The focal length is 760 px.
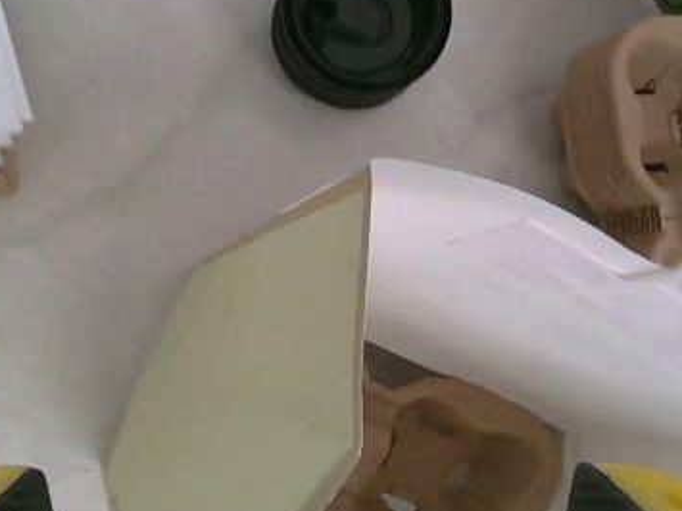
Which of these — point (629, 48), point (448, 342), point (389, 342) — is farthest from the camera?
point (629, 48)

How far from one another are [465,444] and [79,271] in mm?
226

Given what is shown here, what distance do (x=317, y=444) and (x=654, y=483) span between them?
0.260 ft

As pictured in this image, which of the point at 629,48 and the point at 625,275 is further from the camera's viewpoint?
the point at 629,48

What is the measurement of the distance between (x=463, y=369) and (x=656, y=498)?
27.9 centimetres

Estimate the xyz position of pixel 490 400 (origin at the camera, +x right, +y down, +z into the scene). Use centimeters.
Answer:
(7.4, 7.2, 38.4)

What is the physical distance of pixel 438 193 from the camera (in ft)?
0.524

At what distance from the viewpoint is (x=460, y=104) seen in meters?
0.457

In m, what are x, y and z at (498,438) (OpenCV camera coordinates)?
(0.082, 0.096, 0.404)

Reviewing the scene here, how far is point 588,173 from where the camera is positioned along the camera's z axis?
413 mm

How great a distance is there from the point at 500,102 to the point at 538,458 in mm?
210

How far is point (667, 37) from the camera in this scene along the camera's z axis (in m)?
0.402

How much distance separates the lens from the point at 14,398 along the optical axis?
1.201ft

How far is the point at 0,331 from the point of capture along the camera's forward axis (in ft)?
1.202

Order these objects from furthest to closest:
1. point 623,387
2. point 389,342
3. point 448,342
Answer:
point 389,342 → point 448,342 → point 623,387

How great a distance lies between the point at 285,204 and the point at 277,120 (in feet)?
0.158

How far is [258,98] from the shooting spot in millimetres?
418

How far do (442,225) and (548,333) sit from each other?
0.085 meters

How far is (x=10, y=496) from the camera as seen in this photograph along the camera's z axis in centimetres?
8.1

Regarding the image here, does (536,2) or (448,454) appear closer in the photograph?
(448,454)

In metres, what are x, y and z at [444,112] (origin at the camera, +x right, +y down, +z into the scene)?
(0.062, -0.086, 0.454)

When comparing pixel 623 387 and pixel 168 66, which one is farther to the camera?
pixel 168 66

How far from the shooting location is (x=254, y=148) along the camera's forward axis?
0.415 m
